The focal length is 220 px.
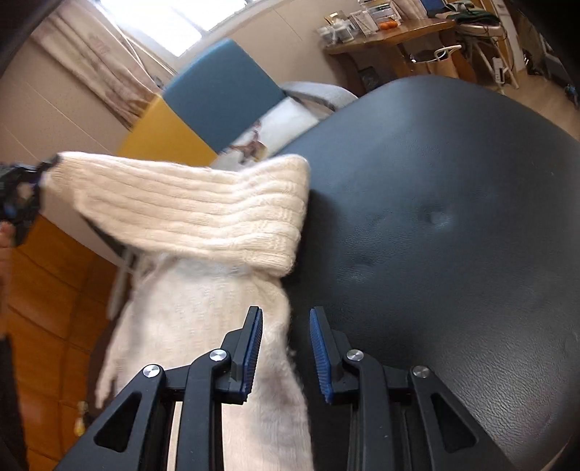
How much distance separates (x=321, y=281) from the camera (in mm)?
182

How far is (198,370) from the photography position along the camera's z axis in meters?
0.069

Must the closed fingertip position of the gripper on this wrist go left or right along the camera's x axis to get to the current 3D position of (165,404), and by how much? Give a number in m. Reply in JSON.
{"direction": "left", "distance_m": 0.048}

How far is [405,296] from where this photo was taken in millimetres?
136

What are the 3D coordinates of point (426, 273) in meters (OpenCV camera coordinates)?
(0.099, 0.016, 0.134)

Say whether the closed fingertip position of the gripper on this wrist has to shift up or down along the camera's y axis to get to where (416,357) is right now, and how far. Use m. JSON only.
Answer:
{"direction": "down", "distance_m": 0.031}

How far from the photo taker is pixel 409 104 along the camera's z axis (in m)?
0.235

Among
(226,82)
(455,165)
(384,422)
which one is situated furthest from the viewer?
(226,82)

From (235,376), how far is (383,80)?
52.39 inches

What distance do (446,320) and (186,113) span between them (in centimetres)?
99.2

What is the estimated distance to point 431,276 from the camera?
0.130 m

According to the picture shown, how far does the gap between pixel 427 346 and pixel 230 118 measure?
0.934 metres

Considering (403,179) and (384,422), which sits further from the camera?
(403,179)

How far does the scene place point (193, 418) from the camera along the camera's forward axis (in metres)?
0.046

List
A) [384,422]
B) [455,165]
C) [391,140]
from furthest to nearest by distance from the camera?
[391,140] > [455,165] > [384,422]

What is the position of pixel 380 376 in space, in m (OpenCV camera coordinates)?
(0.034, 0.046, 0.065)

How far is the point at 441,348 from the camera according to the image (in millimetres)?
103

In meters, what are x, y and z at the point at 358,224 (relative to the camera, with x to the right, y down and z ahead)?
(0.065, -0.023, 0.189)

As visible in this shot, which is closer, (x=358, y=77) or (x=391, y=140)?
(x=391, y=140)

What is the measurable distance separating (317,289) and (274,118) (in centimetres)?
65.9

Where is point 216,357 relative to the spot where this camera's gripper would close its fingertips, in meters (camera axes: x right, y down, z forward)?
(-0.028, 0.006, -0.052)

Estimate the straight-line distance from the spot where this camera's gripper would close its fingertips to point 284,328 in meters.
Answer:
0.048

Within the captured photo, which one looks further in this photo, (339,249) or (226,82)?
(226,82)

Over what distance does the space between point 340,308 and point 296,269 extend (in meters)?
0.060

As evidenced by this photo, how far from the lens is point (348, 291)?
16.3cm

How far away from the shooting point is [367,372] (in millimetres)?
68

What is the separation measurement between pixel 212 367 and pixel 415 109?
0.350m
